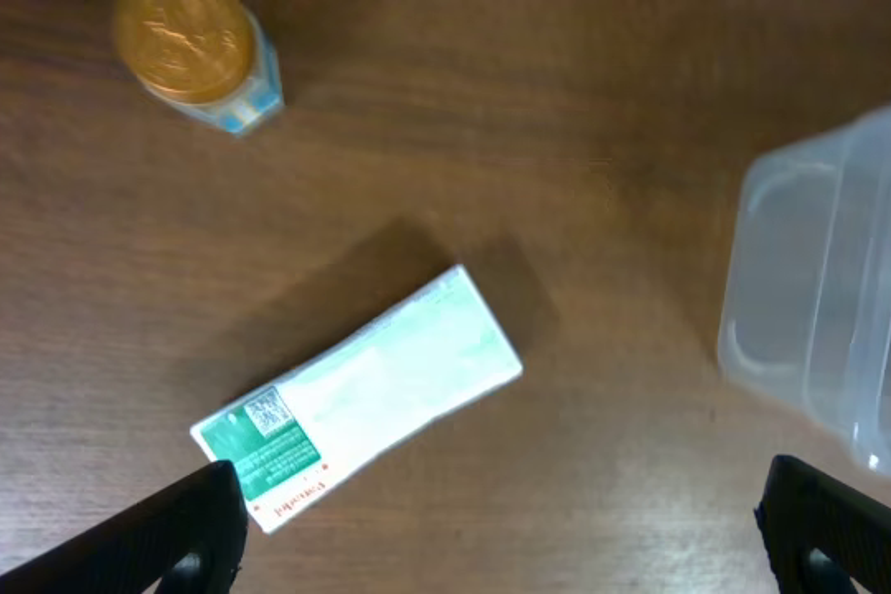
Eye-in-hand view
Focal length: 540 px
<question>Determine the axial distance between the fingertips and the gold lid at [182, 38]. No need to be exact.</question>
<answer>11 cm</answer>
<question>Would you say the gold lid at [182, 38] is left or right of the gripper?</question>
<answer>Left</answer>
<question>I'd like to know the vertical offset, gripper frame, from my fingers' line to the gold lid at [182, 38]. No need to be exact.</question>
<answer>Up 7 cm</answer>
